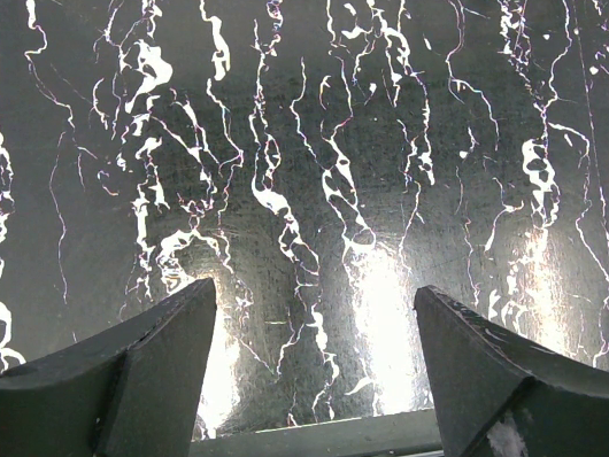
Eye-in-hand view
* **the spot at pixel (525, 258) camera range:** 35.0 centimetres
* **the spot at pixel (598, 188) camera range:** 35.6 centimetres
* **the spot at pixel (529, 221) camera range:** 35.3 centimetres
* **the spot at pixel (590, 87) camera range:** 36.3 centimetres
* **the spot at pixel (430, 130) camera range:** 35.7 centimetres
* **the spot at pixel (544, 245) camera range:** 35.2 centimetres
